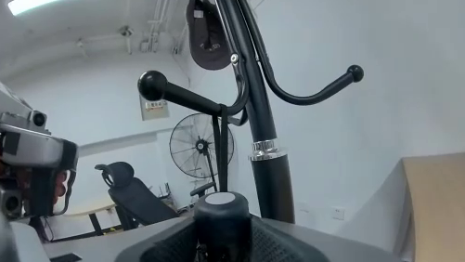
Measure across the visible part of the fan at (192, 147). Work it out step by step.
True span ≈ 81.2 cm
Opposite edges: (190, 115), (195, 177)
Apparent span = sqrt((195 - 190)^2 + (177 - 115)^2) = 62 px
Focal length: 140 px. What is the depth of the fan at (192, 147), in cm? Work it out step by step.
Depth = focal length * true span / apparent span = 140 * 81.2 / 62 = 183.4 cm
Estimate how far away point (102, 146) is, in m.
1.888
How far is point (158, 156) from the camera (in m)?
2.332
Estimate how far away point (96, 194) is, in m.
1.756
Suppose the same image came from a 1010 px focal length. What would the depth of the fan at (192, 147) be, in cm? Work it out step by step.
Depth = focal length * true span / apparent span = 1010 * 81.2 / 62 = 1322.8 cm
